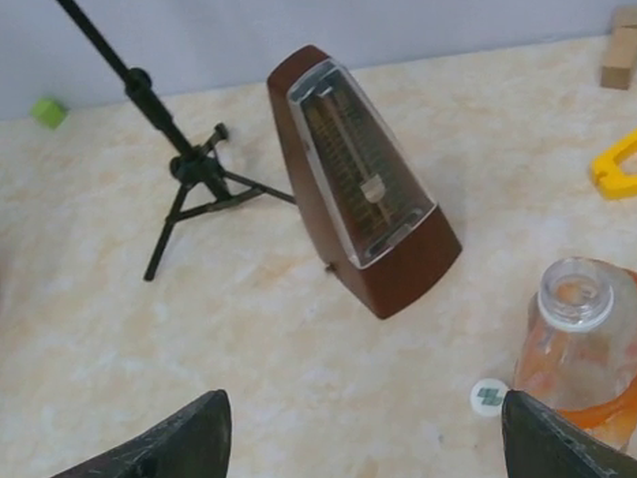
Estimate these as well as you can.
Prompt: whats the distance gripper tips -> the squat bottle
Roughly is fine. Tell me briefly.
Response: My estimate: 0.14 meters.

